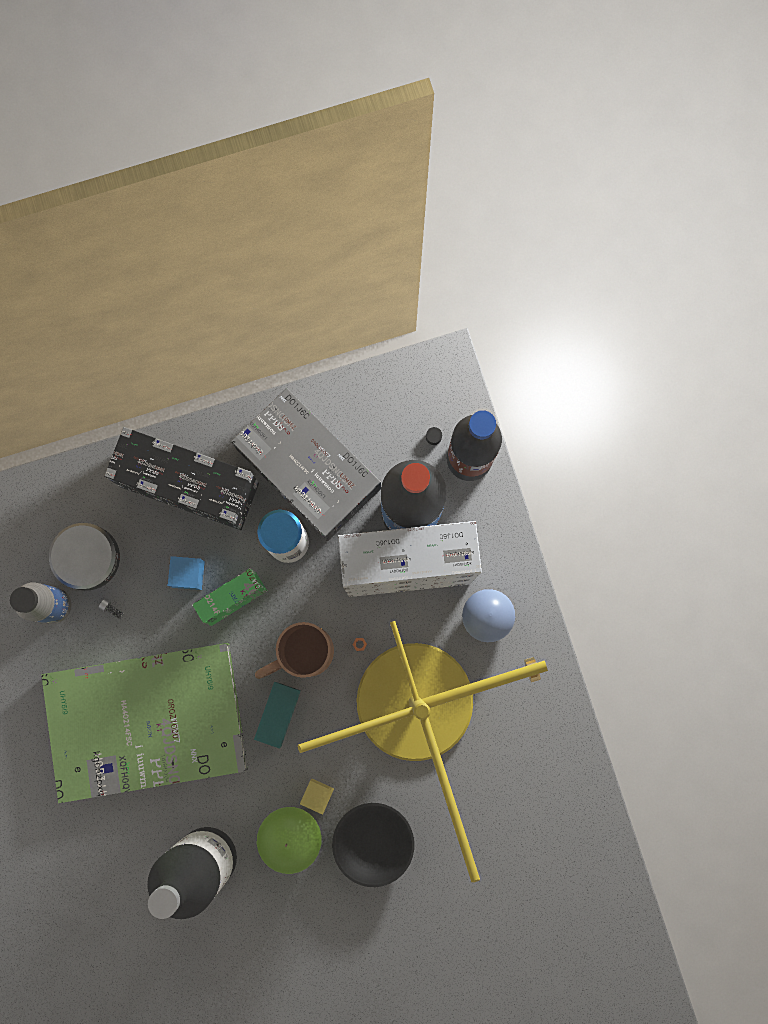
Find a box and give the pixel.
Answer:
[182, 478]

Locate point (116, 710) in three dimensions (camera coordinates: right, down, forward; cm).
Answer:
(-33.6, 24.9, 153.2)

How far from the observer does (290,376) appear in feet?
7.753

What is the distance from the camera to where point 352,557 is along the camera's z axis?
4.523ft

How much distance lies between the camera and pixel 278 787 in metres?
1.546

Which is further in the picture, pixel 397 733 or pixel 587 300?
pixel 587 300

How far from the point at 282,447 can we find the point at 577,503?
0.937 m

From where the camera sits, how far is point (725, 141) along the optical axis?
242.0 cm

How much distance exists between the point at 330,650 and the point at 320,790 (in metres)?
0.183

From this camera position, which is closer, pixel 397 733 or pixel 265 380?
pixel 397 733

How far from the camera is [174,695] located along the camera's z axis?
1534 millimetres

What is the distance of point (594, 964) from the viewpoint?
1.516m

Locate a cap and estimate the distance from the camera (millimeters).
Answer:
(433,436), 1585 millimeters

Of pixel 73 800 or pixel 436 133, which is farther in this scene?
pixel 436 133

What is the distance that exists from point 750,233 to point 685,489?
1.731ft

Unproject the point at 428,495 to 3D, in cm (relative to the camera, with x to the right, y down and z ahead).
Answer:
(5.0, -1.8, 135.9)

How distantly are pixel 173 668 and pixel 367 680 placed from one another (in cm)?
24.5

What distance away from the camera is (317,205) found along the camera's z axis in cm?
160.8

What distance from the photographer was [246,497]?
1535 millimetres
